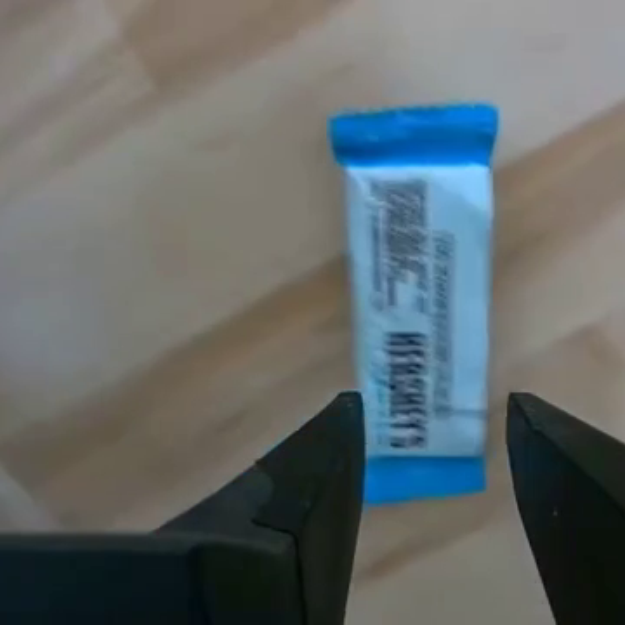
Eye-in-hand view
the blue-and-white candy bar width across - 3.0 cm
the blue-and-white candy bar tip-to-tip length - 9.2 cm
